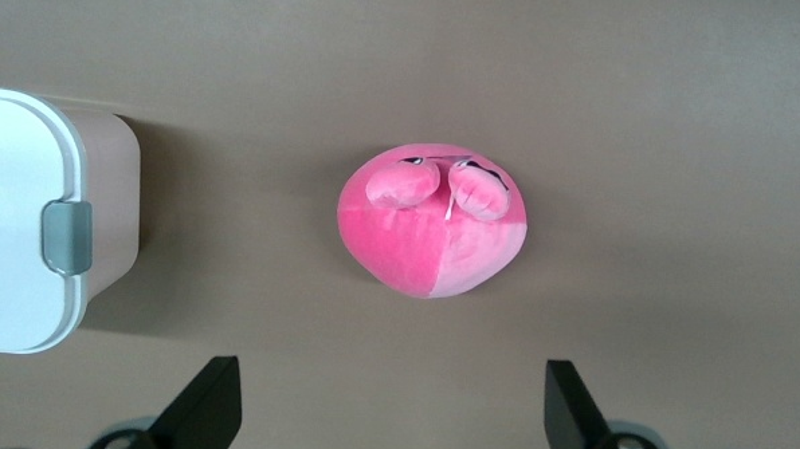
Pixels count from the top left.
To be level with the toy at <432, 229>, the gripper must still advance 27.8 cm.
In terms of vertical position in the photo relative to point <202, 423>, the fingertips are further up.
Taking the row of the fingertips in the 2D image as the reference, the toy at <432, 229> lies above it.
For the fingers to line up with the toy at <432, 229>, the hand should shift 1.3 cm right.
